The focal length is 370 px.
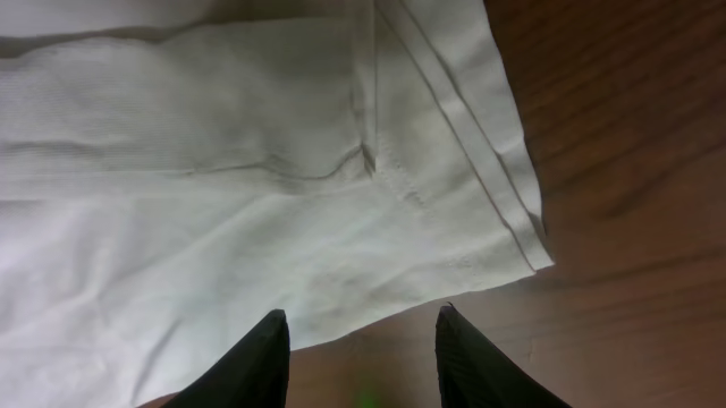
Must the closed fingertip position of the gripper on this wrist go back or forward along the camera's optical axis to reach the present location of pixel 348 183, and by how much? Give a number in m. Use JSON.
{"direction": "forward", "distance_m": 0.026}

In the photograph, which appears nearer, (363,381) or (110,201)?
(110,201)

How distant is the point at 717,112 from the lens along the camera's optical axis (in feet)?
0.359

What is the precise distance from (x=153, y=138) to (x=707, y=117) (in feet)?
0.543

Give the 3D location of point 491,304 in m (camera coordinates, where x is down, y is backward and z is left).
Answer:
(0.046, -0.164, -0.059)

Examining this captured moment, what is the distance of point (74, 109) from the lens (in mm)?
101

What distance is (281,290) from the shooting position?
15.3 cm

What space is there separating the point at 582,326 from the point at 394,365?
0.311 feet

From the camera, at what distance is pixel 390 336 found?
6.93 inches

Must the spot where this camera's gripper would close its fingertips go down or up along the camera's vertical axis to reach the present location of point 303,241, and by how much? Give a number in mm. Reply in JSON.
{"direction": "up", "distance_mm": 20}

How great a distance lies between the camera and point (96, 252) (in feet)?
0.444

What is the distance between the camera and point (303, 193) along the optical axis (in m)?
0.122

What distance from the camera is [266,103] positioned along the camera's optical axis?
0.337 feet

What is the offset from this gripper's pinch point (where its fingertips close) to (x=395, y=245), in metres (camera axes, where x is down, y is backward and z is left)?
(-0.019, -0.044, -0.014)

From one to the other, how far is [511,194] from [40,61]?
142mm

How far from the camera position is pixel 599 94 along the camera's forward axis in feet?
0.344

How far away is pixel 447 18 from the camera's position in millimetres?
91

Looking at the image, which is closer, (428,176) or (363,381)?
(428,176)

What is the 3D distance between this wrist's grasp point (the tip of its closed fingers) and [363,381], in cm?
12.5

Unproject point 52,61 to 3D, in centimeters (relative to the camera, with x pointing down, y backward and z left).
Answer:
(-3.7, -9.5, 8.0)

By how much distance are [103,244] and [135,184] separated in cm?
3.5

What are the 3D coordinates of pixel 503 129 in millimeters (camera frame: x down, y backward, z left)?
(-22, -110, -43)

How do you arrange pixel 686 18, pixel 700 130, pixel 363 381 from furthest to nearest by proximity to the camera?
pixel 363 381 > pixel 700 130 > pixel 686 18

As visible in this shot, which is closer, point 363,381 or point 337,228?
point 337,228

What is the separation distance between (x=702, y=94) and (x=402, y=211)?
94 millimetres

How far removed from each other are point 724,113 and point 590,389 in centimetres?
17.9

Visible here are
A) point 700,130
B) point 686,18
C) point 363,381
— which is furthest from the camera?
point 363,381
